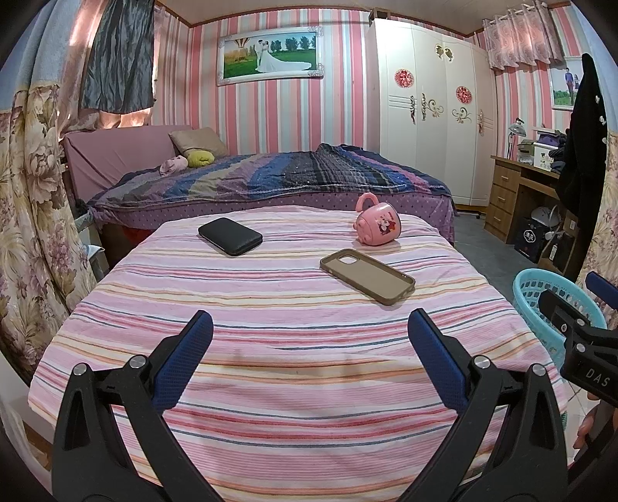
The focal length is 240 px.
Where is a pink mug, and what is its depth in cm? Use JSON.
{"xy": [378, 225], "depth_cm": 42.5}
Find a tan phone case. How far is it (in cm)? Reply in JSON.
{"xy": [387, 285], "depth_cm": 33.3}
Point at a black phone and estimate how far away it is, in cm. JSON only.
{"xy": [232, 238], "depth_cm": 46.0}
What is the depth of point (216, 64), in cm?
223.3
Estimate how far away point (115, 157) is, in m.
1.29
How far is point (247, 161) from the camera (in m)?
1.80
